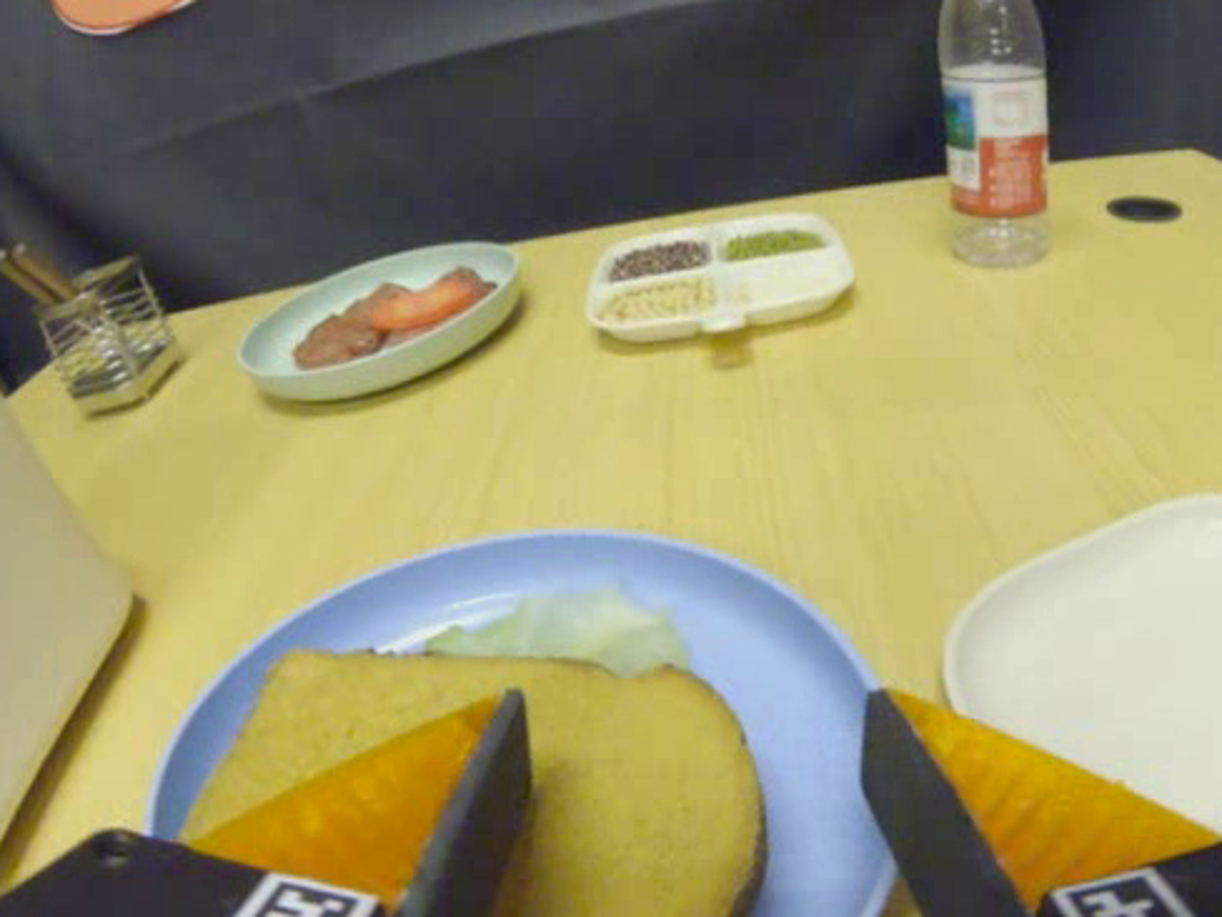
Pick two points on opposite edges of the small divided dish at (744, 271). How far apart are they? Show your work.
Actual size ~ 16.6 cm
Opposite edges: (587, 298), (849, 257)
Apparent size = sqrt((849 - 587)**2 + (298 - 257)**2) = 265 px
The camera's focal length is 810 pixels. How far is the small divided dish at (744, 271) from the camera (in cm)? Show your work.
Depth = focal length * actual size / apparent size = 810 * 16.6 / 265 = 50.7 cm
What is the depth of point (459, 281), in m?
0.545
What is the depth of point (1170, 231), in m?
0.499
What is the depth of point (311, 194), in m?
0.748
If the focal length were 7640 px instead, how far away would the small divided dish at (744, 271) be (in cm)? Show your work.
Depth = focal length * actual size / apparent size = 7640 * 16.6 / 265 = 478.6 cm
